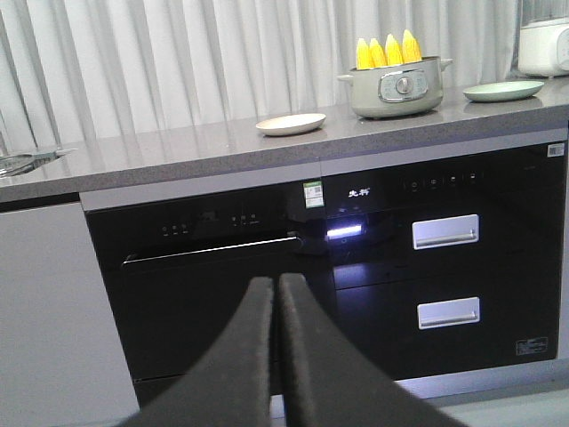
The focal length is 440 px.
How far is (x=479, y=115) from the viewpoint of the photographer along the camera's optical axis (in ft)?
3.395

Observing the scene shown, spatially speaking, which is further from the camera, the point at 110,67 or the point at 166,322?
the point at 110,67

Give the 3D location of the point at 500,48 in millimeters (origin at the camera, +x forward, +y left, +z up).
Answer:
(1568, -812, 526)

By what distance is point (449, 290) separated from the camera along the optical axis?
116.2 centimetres

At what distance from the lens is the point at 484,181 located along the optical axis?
1.072m

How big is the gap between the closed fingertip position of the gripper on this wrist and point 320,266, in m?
1.033

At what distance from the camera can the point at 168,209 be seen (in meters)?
1.078

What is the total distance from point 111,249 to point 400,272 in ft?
2.424

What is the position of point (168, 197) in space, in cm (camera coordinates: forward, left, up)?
(106.9, 25.1, -0.4)

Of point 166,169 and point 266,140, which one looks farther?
point 266,140

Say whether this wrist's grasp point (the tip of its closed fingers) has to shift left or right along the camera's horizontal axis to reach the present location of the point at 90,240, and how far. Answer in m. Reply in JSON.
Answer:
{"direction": "left", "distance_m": 0.448}

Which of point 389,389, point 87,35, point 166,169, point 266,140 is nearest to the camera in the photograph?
point 389,389

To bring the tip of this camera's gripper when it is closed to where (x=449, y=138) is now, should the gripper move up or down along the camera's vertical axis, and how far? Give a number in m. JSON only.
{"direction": "up", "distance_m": 0.165}

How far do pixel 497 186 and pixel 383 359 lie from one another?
55.6cm

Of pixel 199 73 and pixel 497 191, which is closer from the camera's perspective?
pixel 497 191

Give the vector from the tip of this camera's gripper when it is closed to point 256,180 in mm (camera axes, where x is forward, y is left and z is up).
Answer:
(941, 37, 69)

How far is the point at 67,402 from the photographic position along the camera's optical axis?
1.238 meters

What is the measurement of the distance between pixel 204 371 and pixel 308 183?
1.003m

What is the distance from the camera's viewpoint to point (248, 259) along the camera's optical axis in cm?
111.7

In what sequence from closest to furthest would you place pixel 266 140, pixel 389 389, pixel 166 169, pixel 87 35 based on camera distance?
1. pixel 389 389
2. pixel 166 169
3. pixel 266 140
4. pixel 87 35

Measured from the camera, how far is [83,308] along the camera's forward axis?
114.6 cm

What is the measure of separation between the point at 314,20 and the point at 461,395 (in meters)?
1.292

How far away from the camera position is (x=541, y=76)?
1470mm

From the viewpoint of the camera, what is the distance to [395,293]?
1163mm

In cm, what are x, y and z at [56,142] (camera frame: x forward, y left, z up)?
(168.8, 82.0, 20.4)

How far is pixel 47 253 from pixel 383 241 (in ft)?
2.753

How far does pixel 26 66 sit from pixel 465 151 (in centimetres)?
148.4
